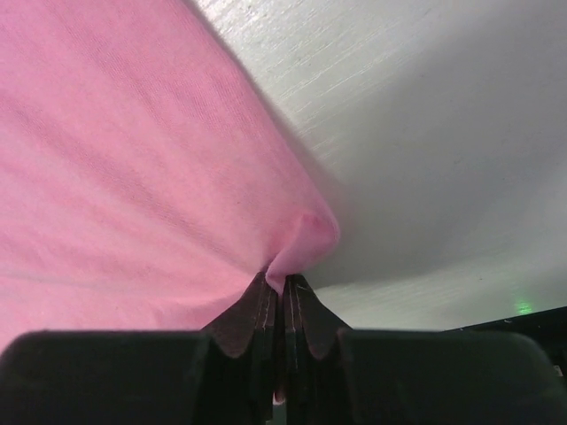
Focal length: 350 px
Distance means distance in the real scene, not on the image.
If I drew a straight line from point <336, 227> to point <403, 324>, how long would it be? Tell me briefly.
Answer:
Around 6.1cm, point to point.
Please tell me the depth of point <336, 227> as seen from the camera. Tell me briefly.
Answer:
Looks like 12.0cm.
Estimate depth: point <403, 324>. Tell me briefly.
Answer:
Close to 14.8cm.
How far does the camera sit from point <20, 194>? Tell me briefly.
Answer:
About 14.2cm.
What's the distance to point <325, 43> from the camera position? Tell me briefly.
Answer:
The depth is 8.7cm.
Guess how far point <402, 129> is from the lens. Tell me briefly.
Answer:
Its depth is about 9.6cm.
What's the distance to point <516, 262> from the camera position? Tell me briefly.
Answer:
Somewhere near 11.6cm.
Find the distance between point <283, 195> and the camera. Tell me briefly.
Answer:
Estimated at 11.3cm.
